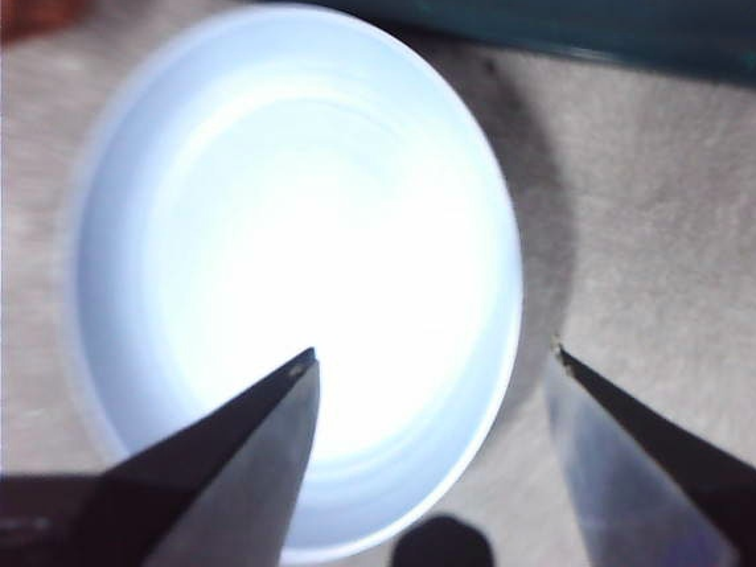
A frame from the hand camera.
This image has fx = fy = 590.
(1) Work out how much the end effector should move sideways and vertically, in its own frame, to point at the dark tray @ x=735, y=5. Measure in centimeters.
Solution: right 9.2, then up 7.5
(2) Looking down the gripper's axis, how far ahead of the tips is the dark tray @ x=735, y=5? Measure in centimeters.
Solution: 9.5
